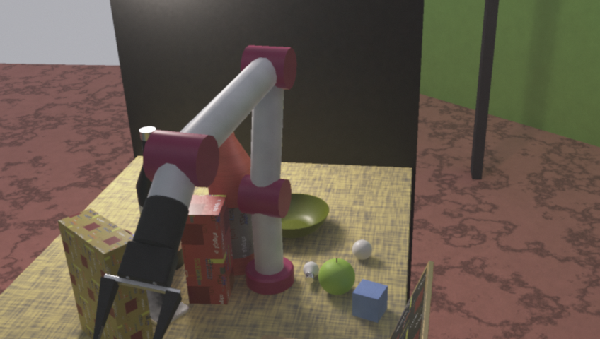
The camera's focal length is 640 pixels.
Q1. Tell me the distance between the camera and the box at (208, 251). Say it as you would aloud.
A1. One hundred sixteen centimetres.

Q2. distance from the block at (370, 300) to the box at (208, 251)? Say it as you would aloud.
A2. Thirty centimetres.

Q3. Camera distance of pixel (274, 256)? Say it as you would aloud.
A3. One hundred twenty-two centimetres.

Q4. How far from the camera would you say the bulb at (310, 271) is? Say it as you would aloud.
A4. One hundred twenty-six centimetres.

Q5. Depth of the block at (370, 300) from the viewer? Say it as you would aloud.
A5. One hundred thirteen centimetres.

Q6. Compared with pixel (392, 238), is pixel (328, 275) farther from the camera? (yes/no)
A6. No.

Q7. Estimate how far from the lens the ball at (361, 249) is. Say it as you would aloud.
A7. One hundred thirty-one centimetres.

